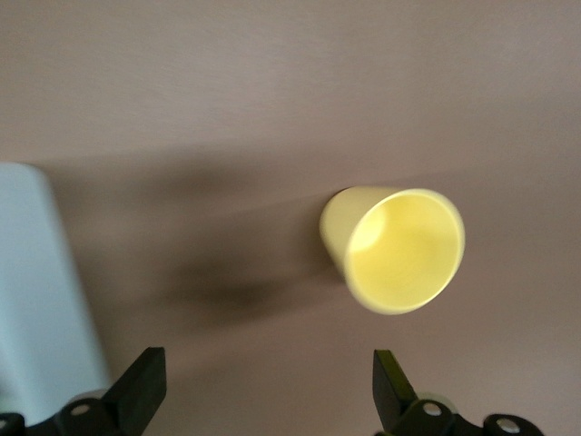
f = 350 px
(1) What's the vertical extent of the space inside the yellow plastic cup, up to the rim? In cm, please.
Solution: 7.0
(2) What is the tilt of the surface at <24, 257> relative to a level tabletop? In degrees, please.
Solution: 1
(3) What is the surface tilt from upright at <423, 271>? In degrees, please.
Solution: 12
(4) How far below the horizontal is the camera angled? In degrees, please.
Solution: 71
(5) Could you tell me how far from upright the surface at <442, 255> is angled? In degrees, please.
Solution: 14
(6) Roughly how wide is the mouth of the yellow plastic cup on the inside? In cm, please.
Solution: 7.4
